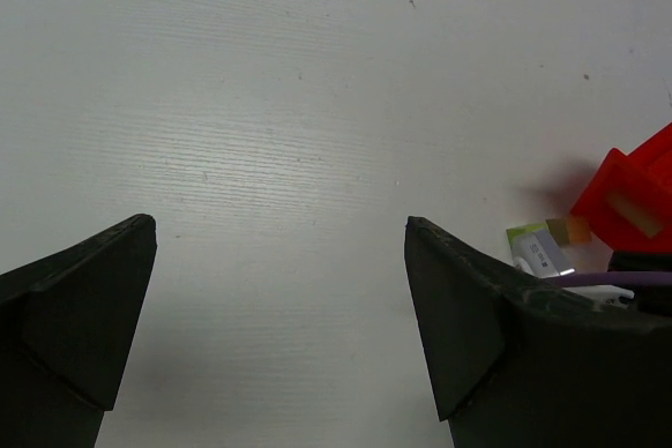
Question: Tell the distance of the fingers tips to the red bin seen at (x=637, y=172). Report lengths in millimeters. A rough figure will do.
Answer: Around 329 mm, I'd say.

